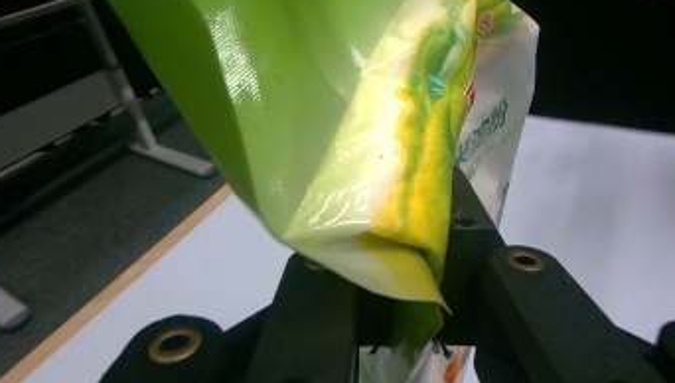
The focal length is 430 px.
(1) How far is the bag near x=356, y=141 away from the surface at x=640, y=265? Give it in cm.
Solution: 41 centimetres.
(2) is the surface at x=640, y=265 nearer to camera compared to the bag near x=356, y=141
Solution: No.
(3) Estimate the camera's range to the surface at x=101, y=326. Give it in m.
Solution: 0.41 metres.
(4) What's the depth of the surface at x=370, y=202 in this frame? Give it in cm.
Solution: 7 centimetres.
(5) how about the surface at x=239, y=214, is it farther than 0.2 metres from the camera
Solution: Yes.
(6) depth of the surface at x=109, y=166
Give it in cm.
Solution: 187 centimetres.
